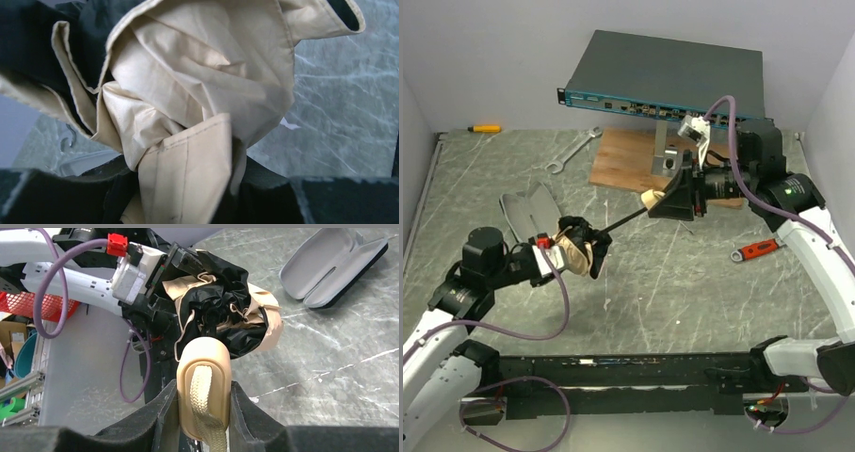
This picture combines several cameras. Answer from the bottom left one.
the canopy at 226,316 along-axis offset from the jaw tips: 13 cm
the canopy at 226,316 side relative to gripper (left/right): right
